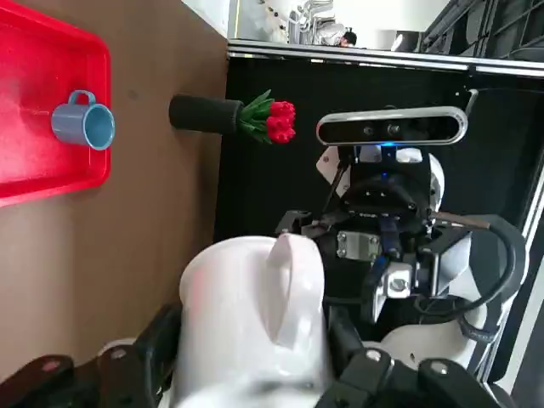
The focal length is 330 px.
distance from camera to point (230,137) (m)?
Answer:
About 1.333 meters.
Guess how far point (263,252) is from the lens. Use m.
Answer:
About 0.152 meters.
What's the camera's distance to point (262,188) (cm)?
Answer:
About 134.2 centimeters.
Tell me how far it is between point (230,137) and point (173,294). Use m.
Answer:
About 0.641 meters.
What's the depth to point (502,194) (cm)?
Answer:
About 111.0 centimeters.
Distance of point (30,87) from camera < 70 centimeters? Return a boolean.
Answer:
True
